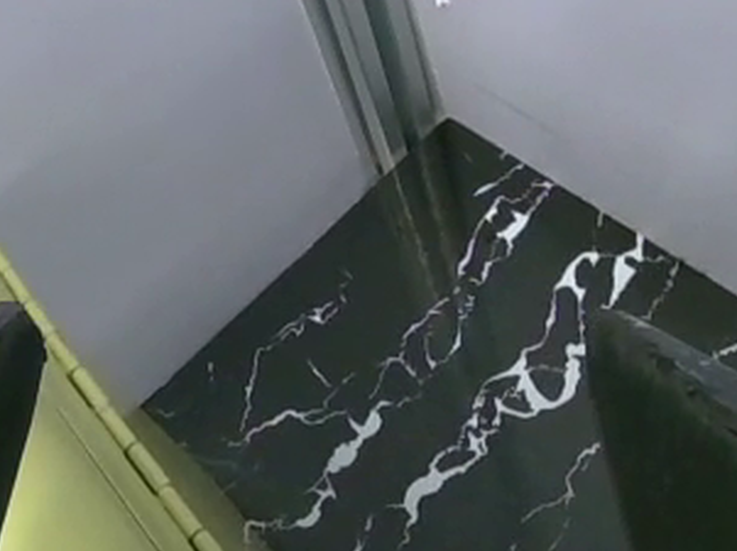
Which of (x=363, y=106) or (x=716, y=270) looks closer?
(x=716, y=270)

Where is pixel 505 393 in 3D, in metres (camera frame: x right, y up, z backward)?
(0.053, -0.045, -0.376)

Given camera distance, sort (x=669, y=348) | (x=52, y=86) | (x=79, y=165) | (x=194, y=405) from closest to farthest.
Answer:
(x=669, y=348) → (x=52, y=86) → (x=79, y=165) → (x=194, y=405)

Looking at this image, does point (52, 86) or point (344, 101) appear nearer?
point (52, 86)

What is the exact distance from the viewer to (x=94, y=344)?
39.9 cm

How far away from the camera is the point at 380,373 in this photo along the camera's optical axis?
1.287 feet

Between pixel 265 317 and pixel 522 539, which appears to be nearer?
pixel 522 539

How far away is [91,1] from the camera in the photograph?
1.014ft

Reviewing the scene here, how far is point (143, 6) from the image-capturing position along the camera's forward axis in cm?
32.4

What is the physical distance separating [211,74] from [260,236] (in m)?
0.094

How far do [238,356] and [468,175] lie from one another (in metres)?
0.131

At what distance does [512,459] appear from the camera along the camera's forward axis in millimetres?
362

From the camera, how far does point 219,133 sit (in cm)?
38.5

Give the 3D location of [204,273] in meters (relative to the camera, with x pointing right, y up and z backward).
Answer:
(-0.073, 0.001, -0.423)

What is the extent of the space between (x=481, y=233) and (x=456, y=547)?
0.134m

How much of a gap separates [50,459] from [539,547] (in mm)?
222

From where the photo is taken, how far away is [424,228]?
0.424m

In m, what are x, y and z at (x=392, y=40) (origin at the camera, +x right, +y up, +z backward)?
(0.010, 0.100, -0.401)

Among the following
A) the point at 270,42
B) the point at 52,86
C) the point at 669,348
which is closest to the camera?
the point at 669,348

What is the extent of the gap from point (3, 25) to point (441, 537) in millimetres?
232

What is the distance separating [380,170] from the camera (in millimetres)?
451

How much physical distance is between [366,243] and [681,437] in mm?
314

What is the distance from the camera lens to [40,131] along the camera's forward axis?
1.060 ft
